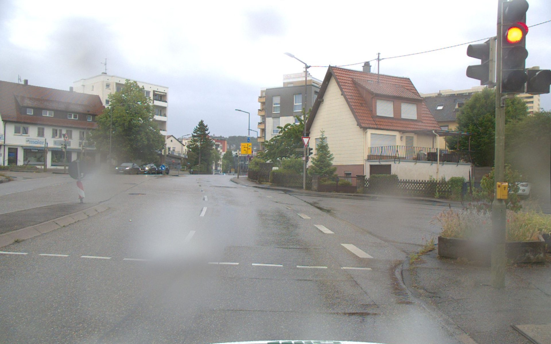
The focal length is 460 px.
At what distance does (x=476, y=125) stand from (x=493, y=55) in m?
37.3

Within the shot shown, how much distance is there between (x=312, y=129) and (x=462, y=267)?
3243 centimetres

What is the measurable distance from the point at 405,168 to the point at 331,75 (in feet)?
33.1

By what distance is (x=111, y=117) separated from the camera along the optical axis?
72.7 metres

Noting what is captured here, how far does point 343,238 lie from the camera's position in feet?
33.7

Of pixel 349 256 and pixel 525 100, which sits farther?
pixel 525 100

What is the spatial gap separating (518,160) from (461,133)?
484cm

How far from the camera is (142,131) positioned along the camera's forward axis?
72.7 m

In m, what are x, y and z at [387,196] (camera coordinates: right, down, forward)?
(6.04, 1.45, 26.14)

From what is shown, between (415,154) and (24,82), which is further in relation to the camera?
(24,82)

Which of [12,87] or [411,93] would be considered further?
[12,87]

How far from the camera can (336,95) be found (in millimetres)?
36061

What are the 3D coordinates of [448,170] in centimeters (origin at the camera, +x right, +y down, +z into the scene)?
(1191, 8, 3268)

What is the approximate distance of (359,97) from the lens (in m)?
35.0

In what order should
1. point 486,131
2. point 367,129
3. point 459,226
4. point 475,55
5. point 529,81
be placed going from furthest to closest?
1. point 486,131
2. point 367,129
3. point 459,226
4. point 475,55
5. point 529,81

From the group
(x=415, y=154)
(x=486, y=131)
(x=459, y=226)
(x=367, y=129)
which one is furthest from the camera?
(x=486, y=131)

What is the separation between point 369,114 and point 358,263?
27.3 m

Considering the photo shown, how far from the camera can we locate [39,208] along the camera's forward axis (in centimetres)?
1362

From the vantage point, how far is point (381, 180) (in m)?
28.4

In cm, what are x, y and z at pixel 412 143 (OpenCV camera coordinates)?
(1007, -186, 3517)

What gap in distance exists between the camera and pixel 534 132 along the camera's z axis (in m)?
29.2

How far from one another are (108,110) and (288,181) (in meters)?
47.6

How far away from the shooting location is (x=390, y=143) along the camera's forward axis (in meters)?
34.1
